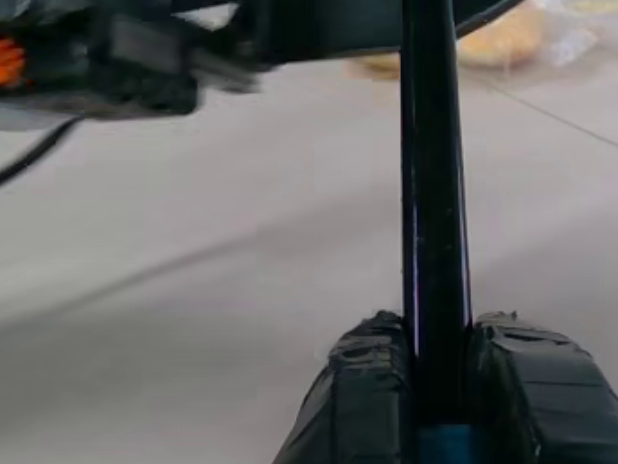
Question: Checking: how far is the pen at [432, 193] from my camera right now?
Answer: ~97 mm

Question: What's the distance to the spot at [65, 15] from the camera position?
Answer: ~130 mm

Question: Does the gap between the lens and the spot at [475, 331] exceed 60 mm?
Answer: yes

Question: What's the depth to the spot at [94, 27]?
Answer: ~130 mm

